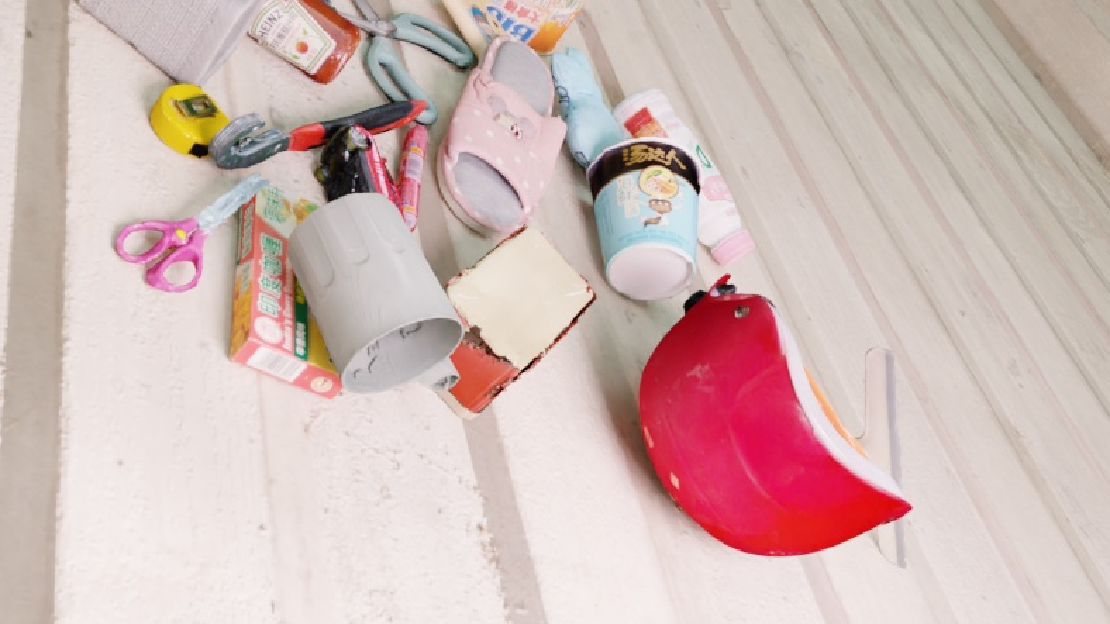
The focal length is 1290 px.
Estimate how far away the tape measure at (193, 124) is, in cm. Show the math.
Edge pixels: (158, 96), (216, 134)
Actual size across the view ≈ 5.0 cm
Apparent size = √((216 - 158)² + (134 - 96)²) = 69 px
Distance = focal length · actual size / apparent size = 1290 · 5.0 / 69 = 93.5 cm
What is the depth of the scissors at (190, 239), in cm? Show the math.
Edge pixels: (113, 247), (267, 184)
Actual size across the view ≈ 11.0 cm
Apparent size = √((267 - 113)² + (247 - 184)²) = 166 px
Distance = focal length · actual size / apparent size = 1290 · 11.0 / 166 = 85.5 cm
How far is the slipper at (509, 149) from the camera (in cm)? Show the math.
Edge pixels: (539, 56), (467, 225)
Actual size across the view ≈ 16.6 cm
Apparent size = √((539 - 467)² + (225 - 56)²) = 184 px
Distance = focal length · actual size / apparent size = 1290 · 16.6 / 184 = 116.4 cm
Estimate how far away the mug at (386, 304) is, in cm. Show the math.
Edge pixels: (343, 196), (419, 380)
Actual size across the view ≈ 13.0 cm
Apparent size = √((419 - 343)² + (380 - 196)²) = 199 px
Distance = focal length · actual size / apparent size = 1290 · 13.0 / 199 = 84.3 cm
